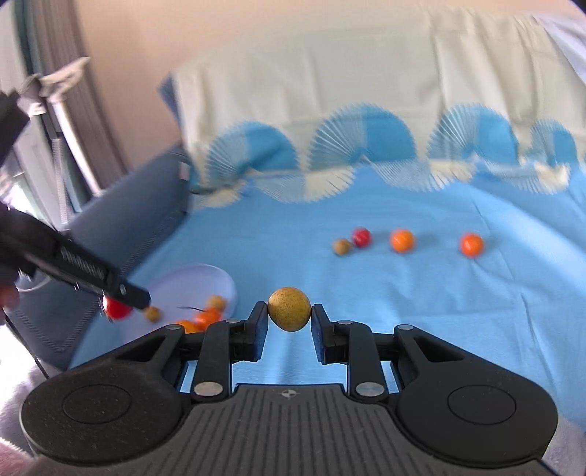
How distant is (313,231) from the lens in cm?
50.6

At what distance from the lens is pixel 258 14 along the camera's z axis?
1.931ft

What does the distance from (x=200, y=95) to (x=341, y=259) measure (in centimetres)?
58.2

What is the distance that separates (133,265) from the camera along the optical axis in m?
0.516

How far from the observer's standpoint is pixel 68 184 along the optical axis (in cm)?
71.3

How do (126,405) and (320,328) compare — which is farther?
(320,328)

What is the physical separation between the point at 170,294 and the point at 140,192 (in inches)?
11.88

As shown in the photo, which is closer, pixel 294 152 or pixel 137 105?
pixel 294 152

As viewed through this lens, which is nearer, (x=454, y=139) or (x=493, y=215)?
(x=493, y=215)

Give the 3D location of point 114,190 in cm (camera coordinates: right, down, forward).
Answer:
(-42.9, -13.5, 56.0)

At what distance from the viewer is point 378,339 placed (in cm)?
9.1

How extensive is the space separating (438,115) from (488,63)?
213 millimetres

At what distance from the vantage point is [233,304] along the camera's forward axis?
1.228ft

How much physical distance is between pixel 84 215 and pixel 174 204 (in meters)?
0.250

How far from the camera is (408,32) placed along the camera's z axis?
0.454 m

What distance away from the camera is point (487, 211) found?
1.325 ft

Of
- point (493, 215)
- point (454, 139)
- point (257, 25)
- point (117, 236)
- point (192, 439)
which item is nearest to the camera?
point (192, 439)

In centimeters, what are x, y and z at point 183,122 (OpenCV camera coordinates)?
(-31.0, -36.0, 70.0)

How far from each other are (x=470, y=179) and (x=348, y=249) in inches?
14.02

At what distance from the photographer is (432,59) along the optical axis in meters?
0.472

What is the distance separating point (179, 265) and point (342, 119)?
491 millimetres

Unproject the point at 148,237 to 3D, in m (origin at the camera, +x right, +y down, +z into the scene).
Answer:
(-0.324, -0.020, 0.569)

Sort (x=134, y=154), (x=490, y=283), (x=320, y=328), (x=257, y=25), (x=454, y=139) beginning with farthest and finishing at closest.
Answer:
(x=134, y=154)
(x=257, y=25)
(x=454, y=139)
(x=490, y=283)
(x=320, y=328)
